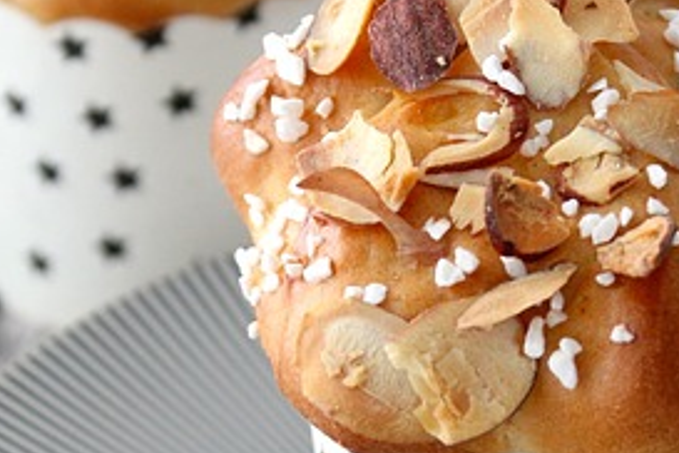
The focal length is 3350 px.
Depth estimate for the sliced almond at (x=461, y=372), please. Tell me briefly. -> 371 mm.
